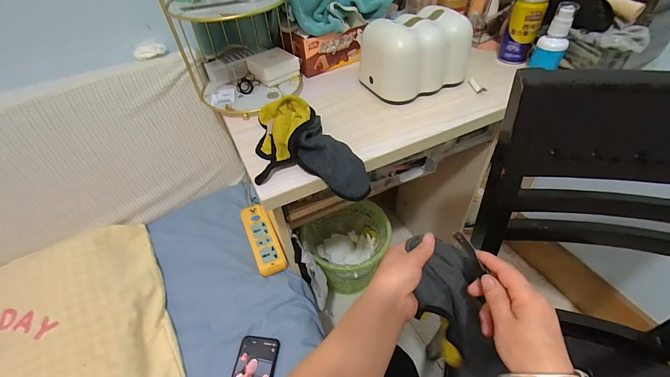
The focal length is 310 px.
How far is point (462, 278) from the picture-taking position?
1.323 ft

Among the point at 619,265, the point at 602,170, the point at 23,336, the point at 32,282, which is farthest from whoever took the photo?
the point at 619,265

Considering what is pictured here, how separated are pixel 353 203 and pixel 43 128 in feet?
2.529

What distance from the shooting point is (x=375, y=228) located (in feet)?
3.556

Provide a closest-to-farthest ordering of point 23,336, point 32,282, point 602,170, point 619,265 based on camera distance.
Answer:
1. point 602,170
2. point 23,336
3. point 32,282
4. point 619,265

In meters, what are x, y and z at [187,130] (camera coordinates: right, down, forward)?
(-0.321, -0.127, 0.684)

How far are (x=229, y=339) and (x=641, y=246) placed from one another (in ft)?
2.217

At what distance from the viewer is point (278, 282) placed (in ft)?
2.135

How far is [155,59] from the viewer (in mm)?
614

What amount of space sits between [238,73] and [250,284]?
1.425 ft

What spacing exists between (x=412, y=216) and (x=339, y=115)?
0.745m

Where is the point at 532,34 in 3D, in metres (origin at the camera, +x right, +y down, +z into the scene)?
(0.381, -0.297, 0.605)

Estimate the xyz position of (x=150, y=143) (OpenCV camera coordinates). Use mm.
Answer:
(-389, -95, 662)

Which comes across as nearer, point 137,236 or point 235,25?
point 235,25

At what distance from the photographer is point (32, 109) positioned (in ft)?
1.868

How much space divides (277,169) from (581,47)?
60.3cm

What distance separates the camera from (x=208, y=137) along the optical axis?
71.3 centimetres

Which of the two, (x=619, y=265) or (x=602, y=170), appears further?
(x=619, y=265)

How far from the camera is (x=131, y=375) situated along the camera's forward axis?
1.732 feet

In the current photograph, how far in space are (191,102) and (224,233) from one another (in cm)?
29.7

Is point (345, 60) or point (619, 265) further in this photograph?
point (619, 265)

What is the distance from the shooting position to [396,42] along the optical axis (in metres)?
0.516

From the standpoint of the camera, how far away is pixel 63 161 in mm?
639
